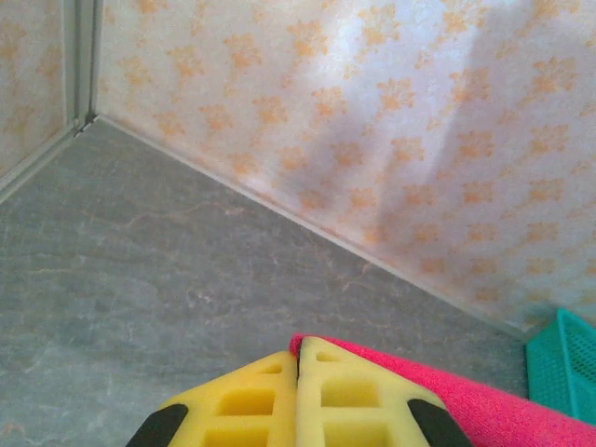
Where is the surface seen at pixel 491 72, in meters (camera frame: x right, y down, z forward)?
(0.250, -0.192, 0.458)

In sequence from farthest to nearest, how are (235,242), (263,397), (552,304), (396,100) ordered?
(552,304), (235,242), (396,100), (263,397)

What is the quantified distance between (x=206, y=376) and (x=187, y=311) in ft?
0.294

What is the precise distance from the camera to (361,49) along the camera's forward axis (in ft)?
1.553

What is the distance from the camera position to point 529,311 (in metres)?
0.772

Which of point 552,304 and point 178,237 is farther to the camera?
point 552,304

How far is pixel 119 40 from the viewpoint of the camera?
1.760 ft

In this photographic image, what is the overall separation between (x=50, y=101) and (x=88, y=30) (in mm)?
129

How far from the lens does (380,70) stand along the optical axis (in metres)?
0.487

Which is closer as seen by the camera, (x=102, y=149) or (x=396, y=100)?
(x=396, y=100)

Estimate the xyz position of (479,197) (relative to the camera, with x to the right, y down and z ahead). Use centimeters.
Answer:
(30.4, -4.3, 59.7)

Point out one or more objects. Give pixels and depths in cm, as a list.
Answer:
- t-shirt (483,405): 9.4 cm

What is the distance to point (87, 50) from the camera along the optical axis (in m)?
0.537

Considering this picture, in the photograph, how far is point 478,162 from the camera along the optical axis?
552 mm

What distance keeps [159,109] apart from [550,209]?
2.160 feet

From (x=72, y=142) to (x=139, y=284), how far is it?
259mm

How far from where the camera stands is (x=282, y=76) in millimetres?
524

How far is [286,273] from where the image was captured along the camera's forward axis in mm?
611
